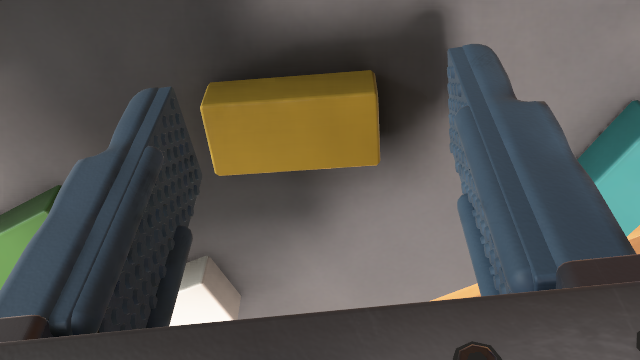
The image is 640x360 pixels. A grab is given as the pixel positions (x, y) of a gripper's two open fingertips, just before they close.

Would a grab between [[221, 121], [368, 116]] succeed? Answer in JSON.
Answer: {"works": false, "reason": "too_narrow"}

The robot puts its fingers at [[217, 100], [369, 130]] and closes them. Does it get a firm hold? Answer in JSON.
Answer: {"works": false, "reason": "too_narrow"}

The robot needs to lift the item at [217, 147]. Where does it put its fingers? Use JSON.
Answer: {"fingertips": [[286, 42], [301, 178]]}

